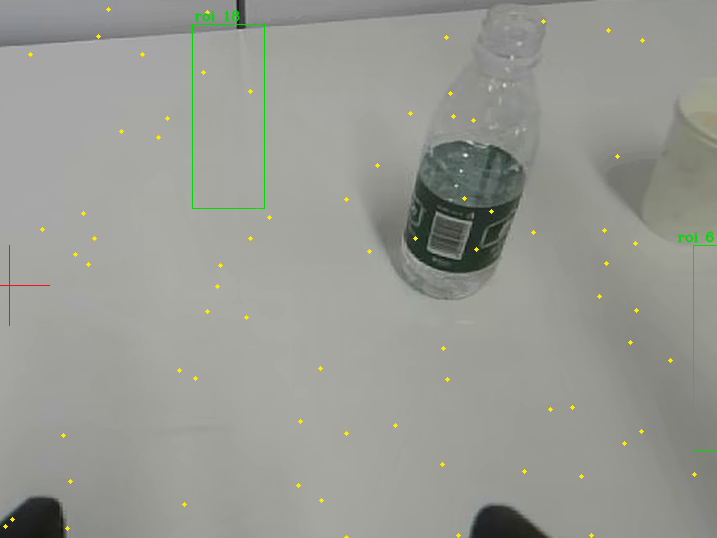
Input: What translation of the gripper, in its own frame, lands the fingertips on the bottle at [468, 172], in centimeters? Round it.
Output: Travel 11 cm to the right, 1 cm up and 30 cm forward.
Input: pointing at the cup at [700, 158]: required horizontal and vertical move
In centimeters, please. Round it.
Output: Shift it 26 cm to the right and 1 cm up.
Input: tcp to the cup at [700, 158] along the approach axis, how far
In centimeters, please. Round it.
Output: Around 36 cm to go.
